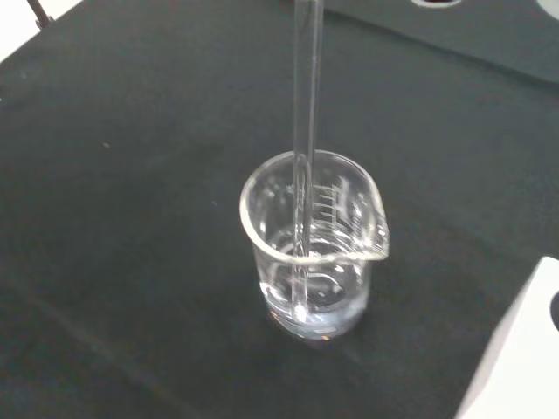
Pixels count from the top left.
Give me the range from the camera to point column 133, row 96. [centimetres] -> About 45.2 centimetres
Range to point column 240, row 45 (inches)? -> About 19.1 inches
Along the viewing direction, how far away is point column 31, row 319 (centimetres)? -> About 33.7 centimetres
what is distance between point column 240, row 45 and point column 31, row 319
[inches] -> About 11.4 inches
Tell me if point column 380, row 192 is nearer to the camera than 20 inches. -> Yes
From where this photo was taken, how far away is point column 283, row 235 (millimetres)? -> About 314 millimetres
